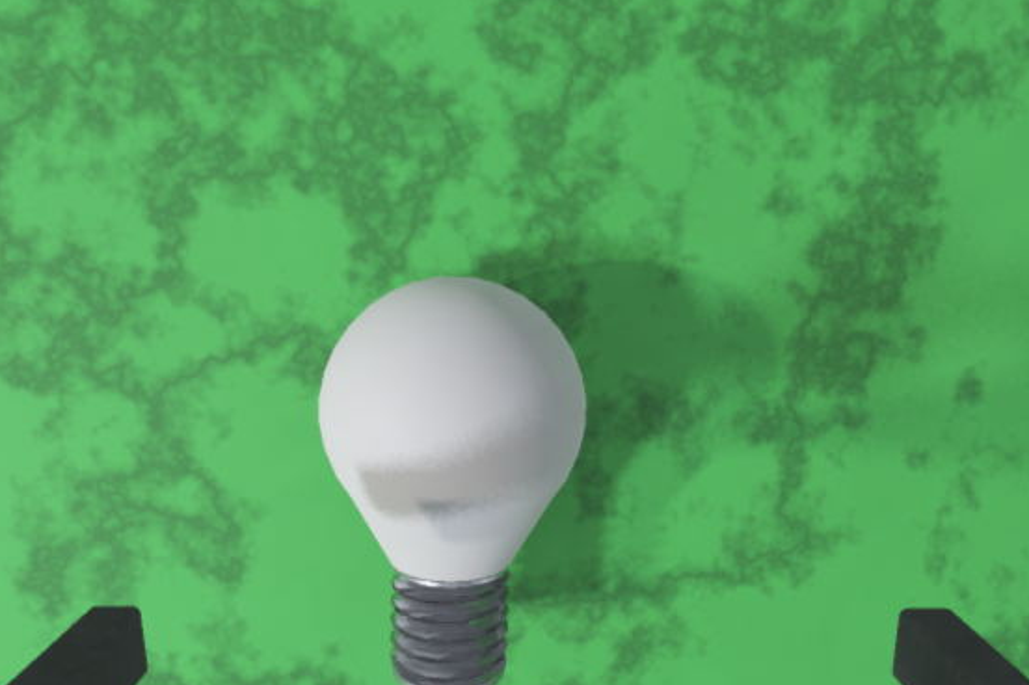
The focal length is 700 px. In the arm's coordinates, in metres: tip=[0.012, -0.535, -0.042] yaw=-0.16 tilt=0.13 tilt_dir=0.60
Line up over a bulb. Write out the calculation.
Bulb: pixel (451, 460)
Where the gripper would land: (494, 534)
Offset right in the image ≈ -0.008 m
Offset up in the image ≈ 0.017 m
Image right, in the arm's axes = (cos(yaw), sin(yaw)) = (cos(-0.16), sin(-0.16)) = (0.987, -0.159)
Image up, in the arm's axes = (-sin(yaw), cos(yaw)) = (0.159, 0.987)
Move = offset right · image right + offset up · image up = -0.008 · (0.987, -0.159) + 0.017 · (0.159, 0.987) = (-0.005, 0.018) m
New position = tip + move = (0.012, -0.535) + (-0.005, 0.018) = (0.007, -0.517) m
Distance to move = √((-0.005)² + 0.018²) = 0.019 m
Lined up before the move (within 0.02 m)? 0.019 < 0.02, so yes
